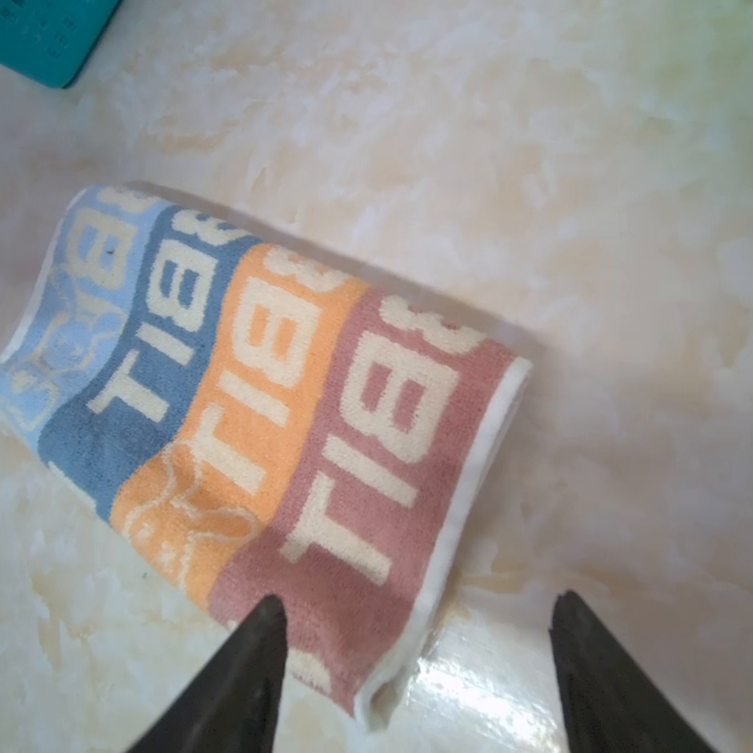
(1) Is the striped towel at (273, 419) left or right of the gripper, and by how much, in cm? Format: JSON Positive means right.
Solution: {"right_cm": -5.7}
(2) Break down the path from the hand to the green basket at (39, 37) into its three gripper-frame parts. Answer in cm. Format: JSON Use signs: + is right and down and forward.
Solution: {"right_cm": -24.2, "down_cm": -14.9, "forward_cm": 28.1}
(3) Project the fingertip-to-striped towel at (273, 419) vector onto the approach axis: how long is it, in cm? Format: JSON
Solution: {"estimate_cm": 8.9}
